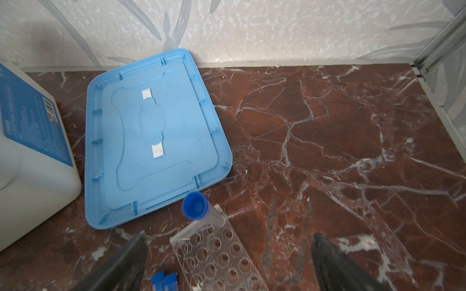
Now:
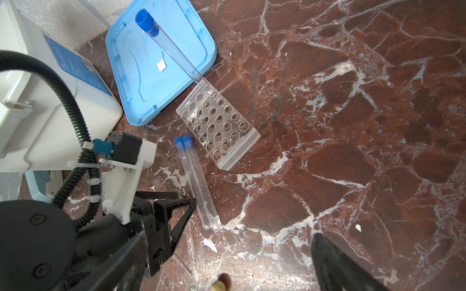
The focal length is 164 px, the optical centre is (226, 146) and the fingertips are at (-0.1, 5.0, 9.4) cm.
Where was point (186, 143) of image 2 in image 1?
[169, 286]
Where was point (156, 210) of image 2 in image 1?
out of view
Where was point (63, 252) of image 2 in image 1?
out of view
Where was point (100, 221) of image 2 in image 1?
out of view
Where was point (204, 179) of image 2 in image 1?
out of view
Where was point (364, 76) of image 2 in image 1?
[388, 261]
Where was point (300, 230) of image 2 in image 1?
out of view
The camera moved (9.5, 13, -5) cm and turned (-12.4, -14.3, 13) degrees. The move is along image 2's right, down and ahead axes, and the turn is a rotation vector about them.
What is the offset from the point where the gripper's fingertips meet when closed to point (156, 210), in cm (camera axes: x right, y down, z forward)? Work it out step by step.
Same point in image 1: out of view, so can't triangulate
Estimated depth ≈ 19.7 cm
Right of the camera ≈ -8.4 cm
Down from the camera ≈ 7.1 cm
Offset = (right, down, depth) − fingertips = (-8.4, 7.1, 19.7) − (-0.1, 5.0, 9.4) = (-8.3, 2.1, 10.3) cm
Would the fingertips close on that exact spot? no
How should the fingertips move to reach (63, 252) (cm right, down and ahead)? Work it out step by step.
Same point in image 1: out of view, so can't triangulate
Estimated depth ≈ 10.5 cm
Right of the camera ≈ -10.5 cm
Down from the camera ≈ 6.4 cm
Offset = (right, down, depth) − fingertips = (-10.5, 6.4, 10.5) − (-0.1, 5.0, 9.4) = (-10.4, 1.4, 1.1) cm
Would the fingertips close on that exact spot? no
